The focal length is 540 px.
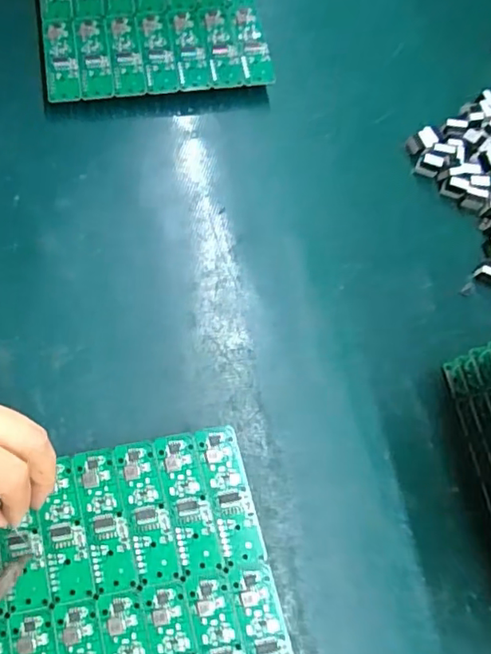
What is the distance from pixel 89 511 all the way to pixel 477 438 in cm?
20.6

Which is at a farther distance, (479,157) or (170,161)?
(479,157)

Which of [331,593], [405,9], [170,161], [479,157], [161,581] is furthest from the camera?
[405,9]

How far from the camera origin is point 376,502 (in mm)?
309

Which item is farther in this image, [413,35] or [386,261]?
[413,35]

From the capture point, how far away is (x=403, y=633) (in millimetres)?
289

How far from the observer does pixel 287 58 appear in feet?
1.319

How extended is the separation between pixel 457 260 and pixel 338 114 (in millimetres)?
123

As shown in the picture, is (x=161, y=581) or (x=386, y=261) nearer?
(x=161, y=581)

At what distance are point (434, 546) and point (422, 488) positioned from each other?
2.9 centimetres

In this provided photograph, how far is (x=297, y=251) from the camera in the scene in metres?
0.354

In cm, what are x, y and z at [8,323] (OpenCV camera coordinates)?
(-14.1, -0.1, 29.2)

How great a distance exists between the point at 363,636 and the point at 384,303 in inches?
7.10

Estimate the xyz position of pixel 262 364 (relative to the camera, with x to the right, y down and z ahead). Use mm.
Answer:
(4, 23, 322)

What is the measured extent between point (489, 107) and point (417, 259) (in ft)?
0.410

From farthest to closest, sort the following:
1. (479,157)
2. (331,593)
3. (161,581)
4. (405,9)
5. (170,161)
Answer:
(405,9) → (479,157) → (170,161) → (331,593) → (161,581)

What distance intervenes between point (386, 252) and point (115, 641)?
27.0 centimetres

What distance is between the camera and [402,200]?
386 mm

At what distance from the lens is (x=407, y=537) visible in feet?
1.006

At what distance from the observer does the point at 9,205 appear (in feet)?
1.037

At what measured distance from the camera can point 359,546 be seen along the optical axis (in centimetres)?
29.8

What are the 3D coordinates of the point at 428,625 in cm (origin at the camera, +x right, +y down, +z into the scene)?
(8.3, 14.8, 29.3)

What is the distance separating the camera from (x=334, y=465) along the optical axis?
310 millimetres
